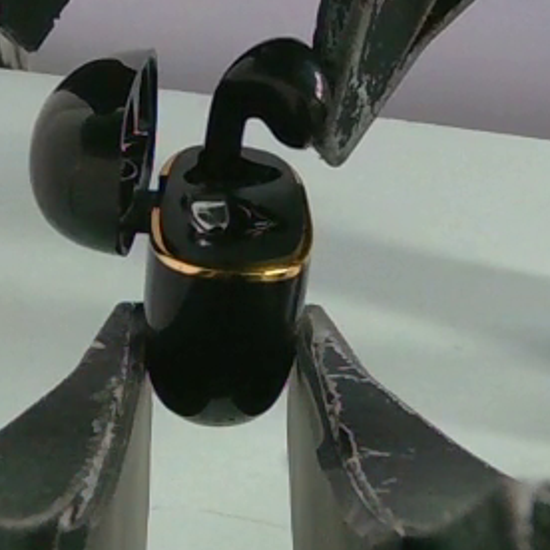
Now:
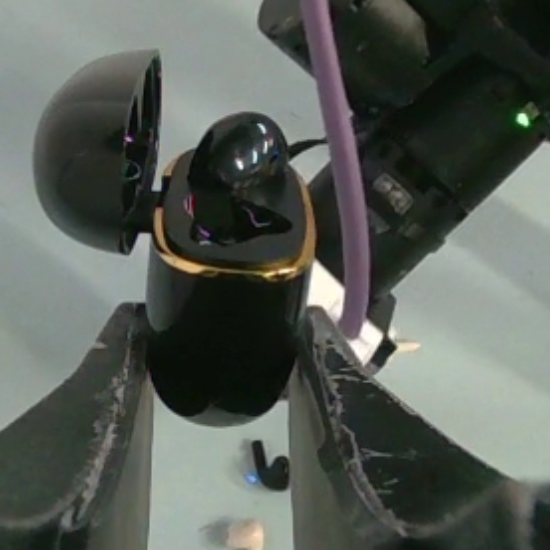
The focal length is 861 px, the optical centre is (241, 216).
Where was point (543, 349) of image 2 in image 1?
[494, 392]
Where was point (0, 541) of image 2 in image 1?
on the gripper
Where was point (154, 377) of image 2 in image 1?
on the gripper
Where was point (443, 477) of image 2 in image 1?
on the gripper
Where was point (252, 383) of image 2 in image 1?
on the gripper
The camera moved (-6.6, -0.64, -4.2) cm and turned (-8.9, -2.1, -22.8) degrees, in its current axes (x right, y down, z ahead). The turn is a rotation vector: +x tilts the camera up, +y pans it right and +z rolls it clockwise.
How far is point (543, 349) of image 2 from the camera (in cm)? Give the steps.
In image 1: (494, 392)
Lens distortion: small
Corrected for the turn = (494, 392) rotated by (8.9, 2.1, 22.8) degrees = (460, 349)
Parallax in x = 460 - 543 = -83 px
Pixels from centre = 460 - 241 = 219 px
Depth = (focal length * move right - pixels from centre * move ahead) / parallax = (861 * (-6.6) - 219 * (-4.2)) / (-83) = (-5682.6 - (-919.8)) / (-83) = -4762.8 / (-83) = 57.4 cm
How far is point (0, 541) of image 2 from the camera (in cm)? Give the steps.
In image 1: it moves with the camera, so can't triangulate
Depth by eye ≈ 4.7 cm
